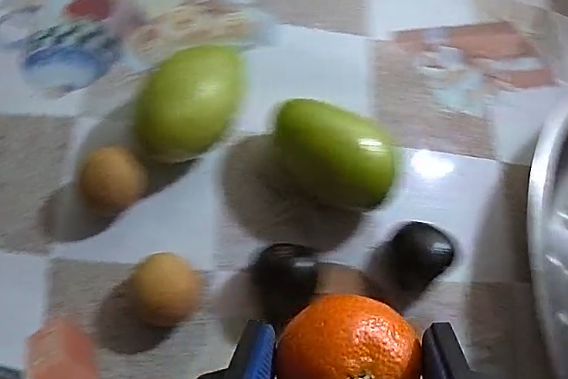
narrower than 7 cm, the green fruit at column 332, row 150? Yep.
What's the 3D distance the orange at column 345, row 356 to the green fruit at column 332, row 150? 8.4 cm.
Could you figure out which of the orange at column 345, row 356 and the green fruit at column 332, row 150 is farther away? The green fruit.
